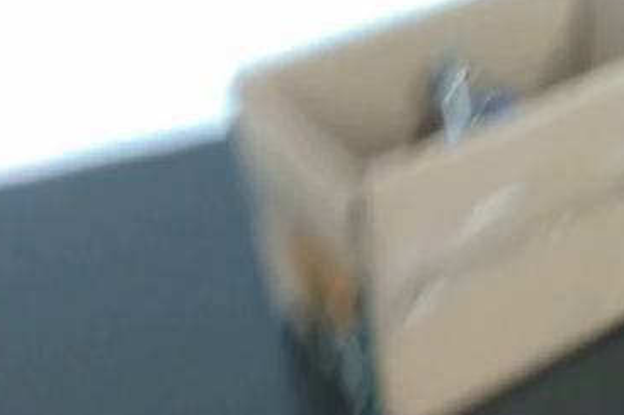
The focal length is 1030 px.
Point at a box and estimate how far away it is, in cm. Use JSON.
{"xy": [436, 271], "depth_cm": 37.4}
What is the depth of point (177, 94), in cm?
62.3
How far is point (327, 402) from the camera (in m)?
0.394
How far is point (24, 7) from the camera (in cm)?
57.2
